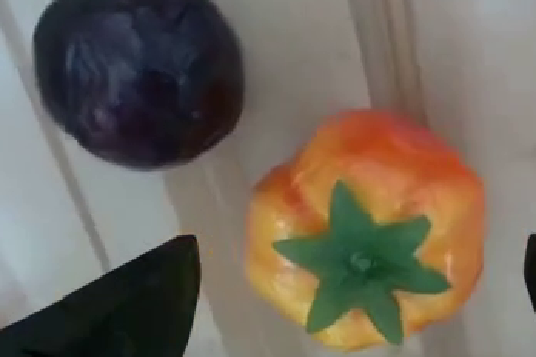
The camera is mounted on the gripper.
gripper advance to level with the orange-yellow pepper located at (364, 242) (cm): 3
